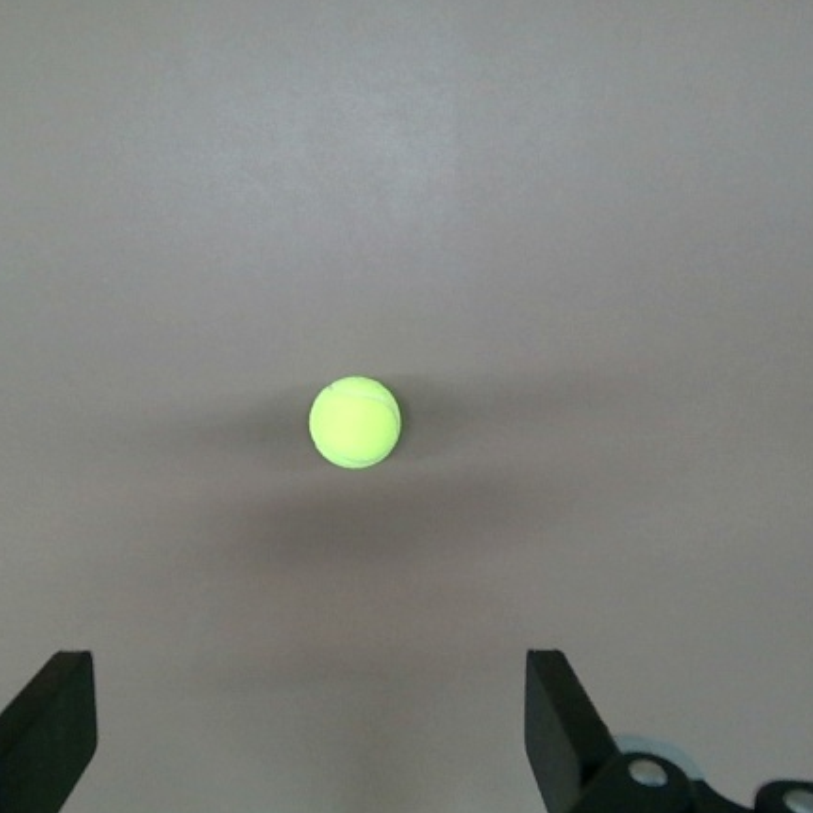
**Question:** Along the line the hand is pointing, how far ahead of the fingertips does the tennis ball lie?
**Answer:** around 0.32 m

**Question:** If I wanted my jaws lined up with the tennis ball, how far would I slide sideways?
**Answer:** right: 0.01 m

